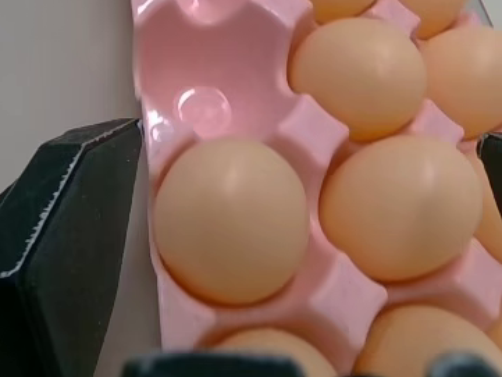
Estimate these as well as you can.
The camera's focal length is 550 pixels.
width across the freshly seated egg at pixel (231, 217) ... 4 centimetres
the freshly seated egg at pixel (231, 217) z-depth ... 12 centimetres
